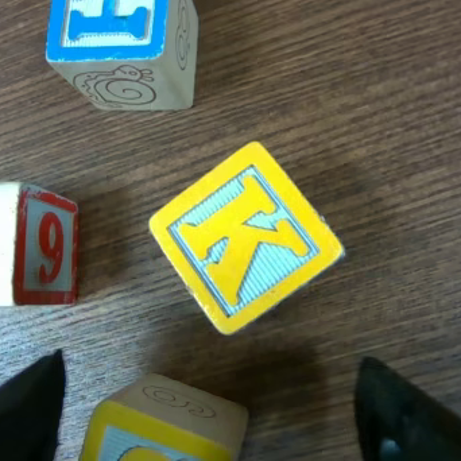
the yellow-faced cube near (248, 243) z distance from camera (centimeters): 9
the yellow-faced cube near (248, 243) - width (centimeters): 3
